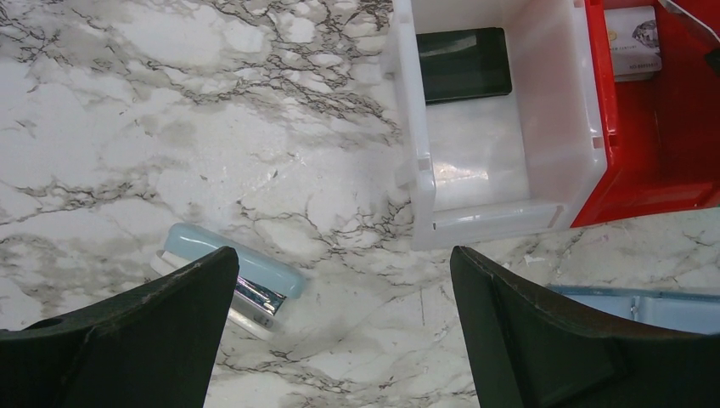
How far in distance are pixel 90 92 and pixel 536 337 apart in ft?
1.116

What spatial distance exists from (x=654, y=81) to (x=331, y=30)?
27.4cm

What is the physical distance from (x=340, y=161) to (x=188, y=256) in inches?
5.19

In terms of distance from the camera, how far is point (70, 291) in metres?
0.277

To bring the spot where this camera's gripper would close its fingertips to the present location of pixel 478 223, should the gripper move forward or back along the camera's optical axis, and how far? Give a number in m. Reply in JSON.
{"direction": "forward", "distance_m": 0.107}

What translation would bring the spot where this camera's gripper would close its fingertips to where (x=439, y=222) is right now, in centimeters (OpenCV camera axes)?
(5.9, -0.9, 10.3)

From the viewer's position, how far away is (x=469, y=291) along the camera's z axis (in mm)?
126

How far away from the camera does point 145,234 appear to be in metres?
0.281

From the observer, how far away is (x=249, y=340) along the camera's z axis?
0.285 metres

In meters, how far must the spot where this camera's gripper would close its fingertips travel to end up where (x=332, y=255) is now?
0.144

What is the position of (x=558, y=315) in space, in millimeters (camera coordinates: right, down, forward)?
(42, 23, 78)

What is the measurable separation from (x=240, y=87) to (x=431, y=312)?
234 millimetres

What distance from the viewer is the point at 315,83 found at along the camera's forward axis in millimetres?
293

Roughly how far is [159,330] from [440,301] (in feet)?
0.787

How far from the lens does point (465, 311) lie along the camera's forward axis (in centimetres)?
13.1

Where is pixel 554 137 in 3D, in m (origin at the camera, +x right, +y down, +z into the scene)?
(0.135, -0.050, 0.259)

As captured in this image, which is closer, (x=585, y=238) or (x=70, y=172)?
(x=70, y=172)

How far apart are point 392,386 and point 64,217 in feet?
0.939

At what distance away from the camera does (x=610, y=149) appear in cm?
22.6

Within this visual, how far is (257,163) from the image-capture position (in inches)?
11.35

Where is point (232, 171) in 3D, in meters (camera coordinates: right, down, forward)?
(-0.103, -0.029, 0.287)

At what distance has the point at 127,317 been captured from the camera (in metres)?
0.078

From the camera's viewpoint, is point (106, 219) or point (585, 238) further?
point (585, 238)

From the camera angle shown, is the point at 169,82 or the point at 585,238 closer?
the point at 169,82

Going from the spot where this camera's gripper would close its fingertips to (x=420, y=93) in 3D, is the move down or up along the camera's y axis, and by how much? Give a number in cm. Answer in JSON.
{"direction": "up", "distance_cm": 8.7}
